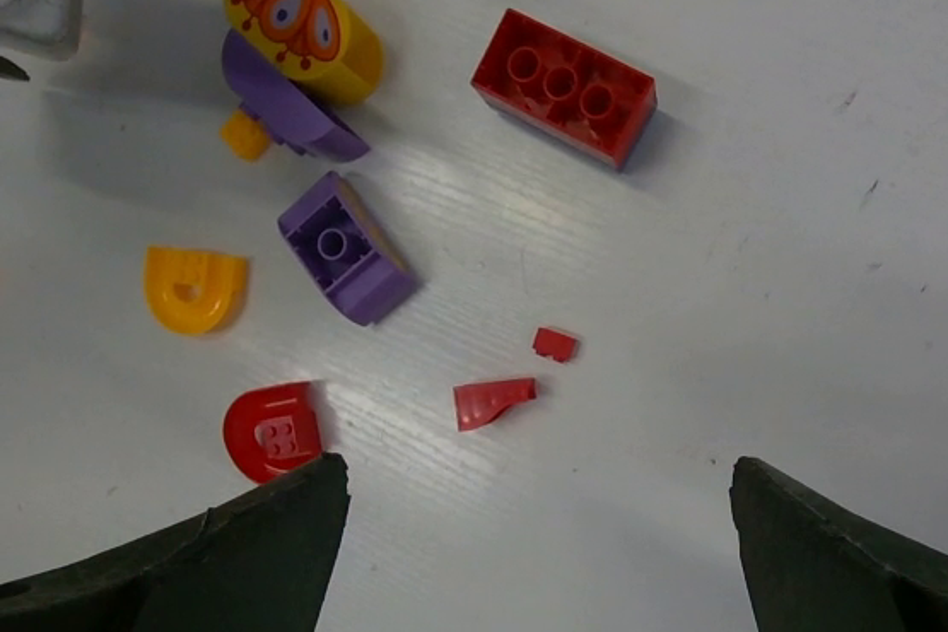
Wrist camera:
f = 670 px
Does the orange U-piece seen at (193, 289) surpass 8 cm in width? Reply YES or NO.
NO

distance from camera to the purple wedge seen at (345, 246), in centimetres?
28.0 cm

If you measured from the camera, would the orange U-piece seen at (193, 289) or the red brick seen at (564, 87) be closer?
the red brick

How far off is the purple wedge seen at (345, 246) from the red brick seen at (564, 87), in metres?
0.110 m

